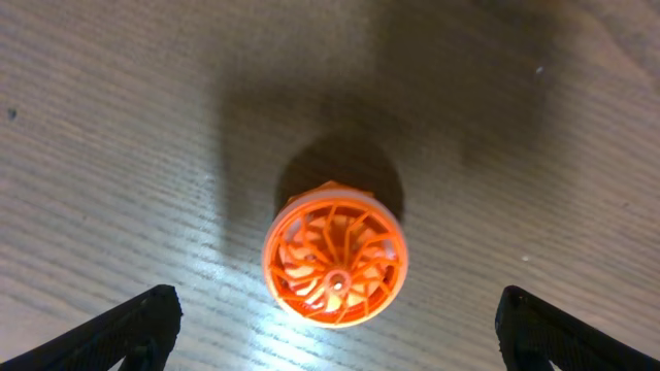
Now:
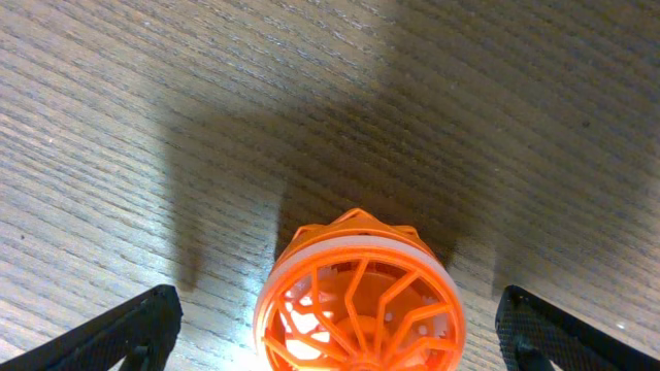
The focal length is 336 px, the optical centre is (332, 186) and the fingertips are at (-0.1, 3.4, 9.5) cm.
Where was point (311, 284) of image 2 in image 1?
[301, 226]
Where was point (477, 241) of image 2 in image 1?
[417, 202]
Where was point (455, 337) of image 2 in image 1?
[399, 257]
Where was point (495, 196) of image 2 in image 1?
[426, 168]
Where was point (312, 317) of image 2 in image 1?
[303, 249]
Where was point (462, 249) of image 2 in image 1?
[407, 208]
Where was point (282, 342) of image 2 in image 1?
[282, 269]
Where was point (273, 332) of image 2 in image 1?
[276, 261]
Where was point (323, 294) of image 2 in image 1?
[310, 233]
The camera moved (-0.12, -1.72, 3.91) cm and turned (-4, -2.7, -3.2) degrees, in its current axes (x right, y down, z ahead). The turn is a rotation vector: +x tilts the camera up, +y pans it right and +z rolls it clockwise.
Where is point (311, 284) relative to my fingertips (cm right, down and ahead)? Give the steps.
Same point in image 1: (301, 226)
Lens distortion: small
With the camera's turn undone = (301, 226) rotated by (4, 2.7, 3.2) degrees = (316, 201)
Shift in y = 201 - 284 = -83 px
Pixels from centre = 201 - 186 = 15 px
Depth = (focal length * move down - pixels from centre * move ahead) / shift = (336 * (-1.72) - 15 * 3.91) / (-83) = (-577.92 - 58.65) / (-83) = -636.57 / (-83) = 7.7 cm
Right of the camera = (x - centre x) * depth / focal length = (311 - 332) * 7.7 / 336 = -0.5 cm
Down from the camera = (y - centre y) * depth / focal length = (284 - 186) * 7.7 / 336 = 2.2 cm
From the fingertips = (right, down, depth) - fingertips = (-0.5, 2.2, 7.7) - (-0.1, 3.4, 9.5) = (-0.4, -1.2, -1.8) cm
Between the fingers? no
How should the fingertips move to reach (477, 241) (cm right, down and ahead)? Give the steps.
Same point in image 1: (417, 202)
Lens distortion: small
With the camera's turn undone = (417, 202) rotated by (4, 2.7, 3.2) degrees = (434, 184)
Shift in y = 184 - 241 = -57 px
Pixels from centre = 184 - 186 = -2 px
Depth = (focal length * move down - pixels from centre * move ahead) / shift = (336 * (-1.72) - (-2) * 3.91) / (-57) = (-577.92 - (-7.82)) / (-57) = -570.1 / (-57) = 10.0 cm
Right of the camera = (x - centre x) * depth / focal length = (477 - 332) * 10.0 / 336 = 4.3 cm
Down from the camera = (y - centre y) * depth / focal length = (241 - 186) * 10.0 / 336 = 1.6 cm
From the fingertips = (right, down, depth) - fingertips = (4.3, 1.6, 10.0) - (-0.1, 3.4, 9.5) = (4.4, -1.8, 0.5) cm
Between the fingers? maybe
